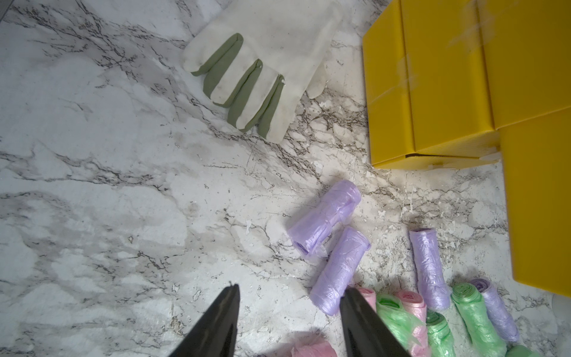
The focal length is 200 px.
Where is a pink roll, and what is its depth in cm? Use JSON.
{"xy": [413, 303], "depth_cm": 26.8}
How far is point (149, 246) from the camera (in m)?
0.205
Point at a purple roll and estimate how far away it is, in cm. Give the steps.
Position in the image: (334, 279)
Opposite edges: (326, 264), (351, 277)
Size in the image = √((351 − 326)² + (277 − 264)²) = 28 px
True size ≈ 3.2 cm
Depth = focal length × true size ÷ size in the image = 200 × 3.2 ÷ 28 = 22.9 cm
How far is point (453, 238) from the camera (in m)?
0.348
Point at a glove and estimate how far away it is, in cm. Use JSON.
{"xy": [258, 51], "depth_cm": 26.0}
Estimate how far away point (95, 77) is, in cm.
20.5
